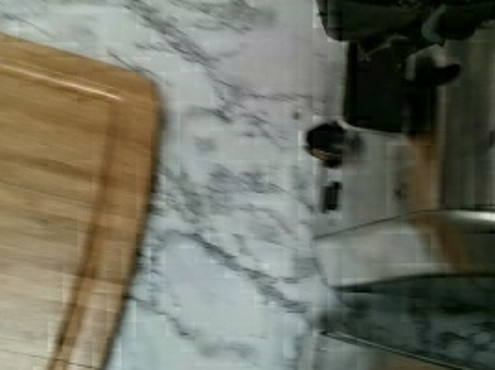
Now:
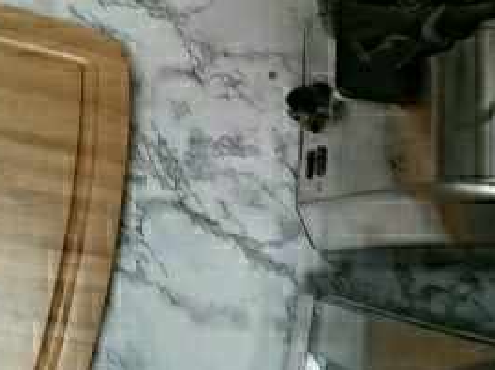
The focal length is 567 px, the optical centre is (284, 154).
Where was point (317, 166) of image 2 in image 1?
[330, 200]
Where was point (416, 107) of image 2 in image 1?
[422, 136]
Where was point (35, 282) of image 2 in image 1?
[49, 304]
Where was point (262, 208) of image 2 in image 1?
[278, 244]
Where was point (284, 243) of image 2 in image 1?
[298, 280]
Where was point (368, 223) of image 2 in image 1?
[373, 254]
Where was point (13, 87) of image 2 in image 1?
[46, 117]
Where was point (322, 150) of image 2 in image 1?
[336, 184]
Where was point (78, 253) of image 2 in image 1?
[92, 278]
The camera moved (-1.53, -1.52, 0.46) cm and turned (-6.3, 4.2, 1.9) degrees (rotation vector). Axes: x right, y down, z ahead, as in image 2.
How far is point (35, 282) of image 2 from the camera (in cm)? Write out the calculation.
Same point in image 1: (49, 304)
Lens distortion: small
Without the rotation = (49, 304) rotated by (6.3, -4.2, -1.9) degrees = (9, 251)
Shift in y = 251 - 282 = -31 px
Pixels from centre = 251 - 154 = 97 px
Depth = (focal length · move down - pixels from centre · move ahead) / shift = (567 · (-1.52) - 97 · 0.46) / (-31) = (-861.84 - 44.62) / (-31) = -906.46 / (-31) = 29.2 cm
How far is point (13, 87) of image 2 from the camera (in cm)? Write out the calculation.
Same point in image 1: (46, 117)
Lens distortion: small
Without the rotation = (46, 117) rotated by (6.3, -4.2, -1.9) degrees = (-10, 60)
Shift in y = 60 - 87 = -27 px
Pixels from centre = 60 - 154 = -94 px
Depth = (focal length · move down - pixels from centre · move ahead) / shift = (567 · (-1.52) - (-94) · 0.46) / (-27) = (-861.84 - (-43.24)) / (-27) = -818.6 / (-27) = 30.3 cm
